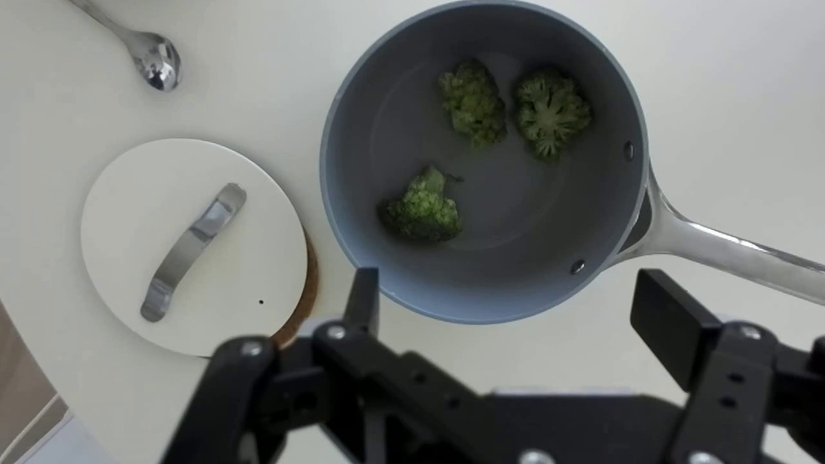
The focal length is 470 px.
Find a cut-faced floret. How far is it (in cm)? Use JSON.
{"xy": [552, 113], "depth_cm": 35.4}
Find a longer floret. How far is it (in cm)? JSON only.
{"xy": [474, 104], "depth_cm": 33.9}
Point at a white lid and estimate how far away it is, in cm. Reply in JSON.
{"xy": [225, 290], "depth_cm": 42.4}
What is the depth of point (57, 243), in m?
0.432
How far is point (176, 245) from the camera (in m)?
0.401
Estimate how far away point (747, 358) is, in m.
0.100
